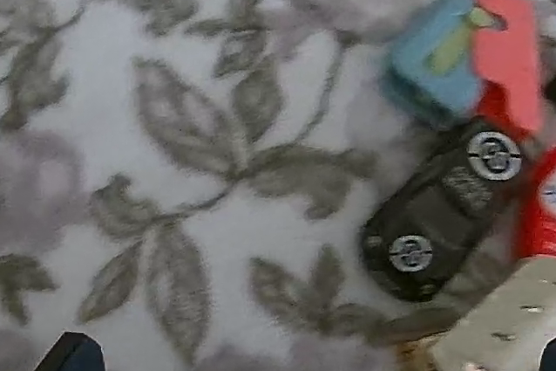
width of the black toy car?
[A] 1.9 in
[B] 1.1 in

[B] 1.1 in

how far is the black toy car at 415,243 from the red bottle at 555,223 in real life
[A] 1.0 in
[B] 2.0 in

[B] 2.0 in

